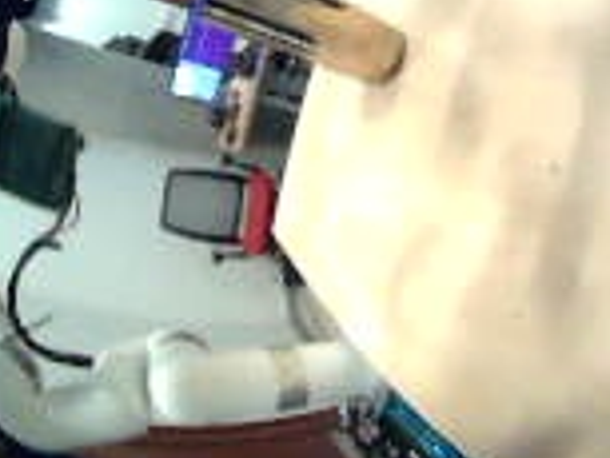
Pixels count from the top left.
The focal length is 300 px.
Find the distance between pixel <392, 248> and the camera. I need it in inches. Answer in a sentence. Pixel <392, 248> sits about 14.8 in away.
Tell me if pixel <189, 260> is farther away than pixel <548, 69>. yes
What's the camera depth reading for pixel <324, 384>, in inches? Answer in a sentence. That's 17.0 in.
